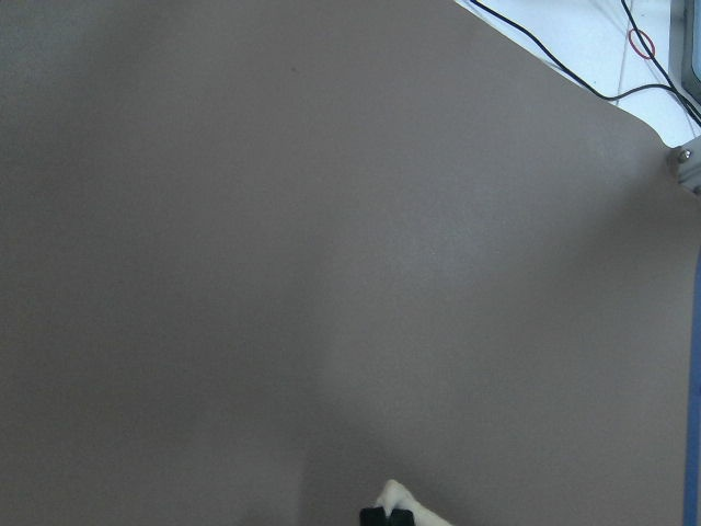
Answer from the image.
The distance between the lens and point (237, 467) is 18.5 centimetres.
Measured from the camera, point (468, 387) is 23.3 centimetres away.
Looking through the camera, point (197, 86) is about 23.0 centimetres away.
The depth at point (583, 439) is 24.7 centimetres.
The camera sees point (475, 274) at a depth of 25.5 centimetres.
From the viewpoint of this photo, point (596, 172) is 31.7 centimetres away.
